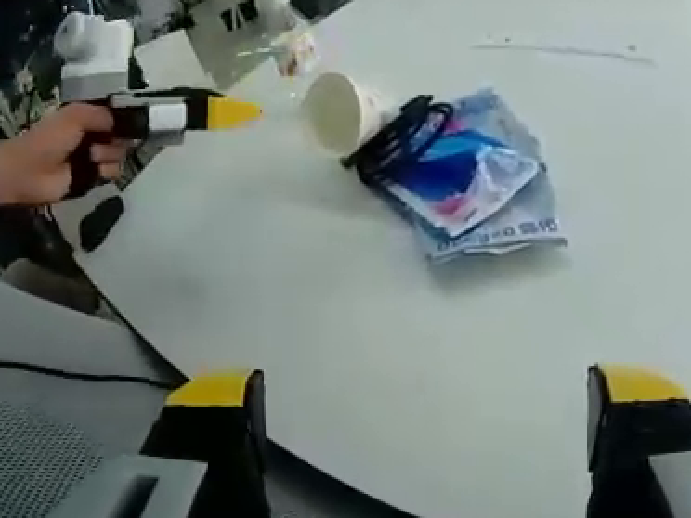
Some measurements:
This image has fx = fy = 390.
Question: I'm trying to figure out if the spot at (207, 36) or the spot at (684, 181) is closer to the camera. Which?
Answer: The spot at (684, 181)

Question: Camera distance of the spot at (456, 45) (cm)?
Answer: 52.7 cm

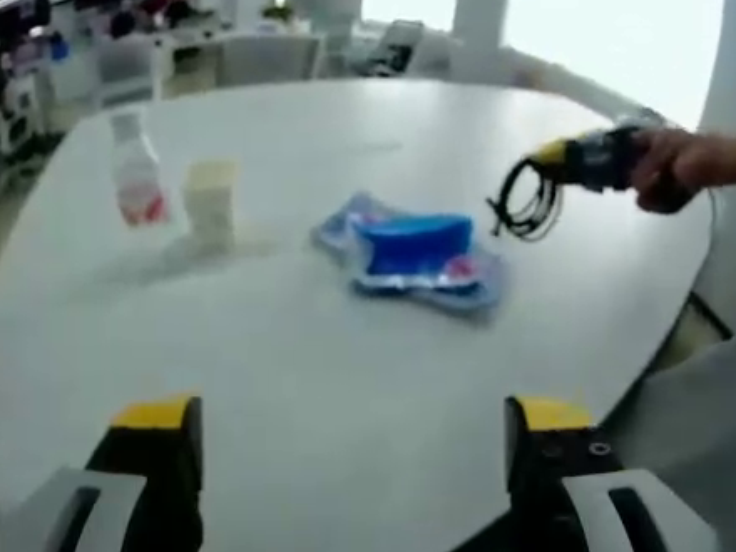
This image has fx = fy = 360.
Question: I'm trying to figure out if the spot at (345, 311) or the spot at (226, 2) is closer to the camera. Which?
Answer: The spot at (345, 311)

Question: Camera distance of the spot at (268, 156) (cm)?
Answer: 56.8 cm

